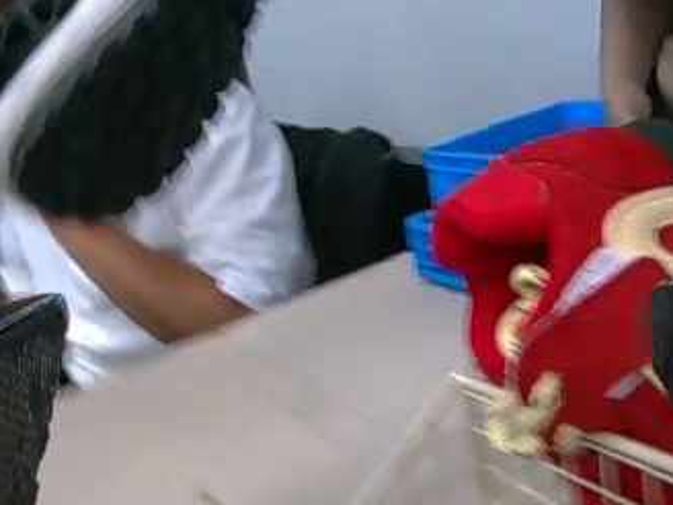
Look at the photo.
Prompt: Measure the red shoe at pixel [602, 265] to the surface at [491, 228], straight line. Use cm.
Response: Looks like 3.2 centimeters.

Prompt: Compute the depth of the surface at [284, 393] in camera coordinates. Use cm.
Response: I'd estimate 59.1 centimeters.

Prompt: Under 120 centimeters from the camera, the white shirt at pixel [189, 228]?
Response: Yes.

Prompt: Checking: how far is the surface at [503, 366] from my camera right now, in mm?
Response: Approximately 225 millimeters.

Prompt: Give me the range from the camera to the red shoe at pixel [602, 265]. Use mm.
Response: 190 millimeters or so.

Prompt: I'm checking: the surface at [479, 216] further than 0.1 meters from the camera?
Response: Yes.

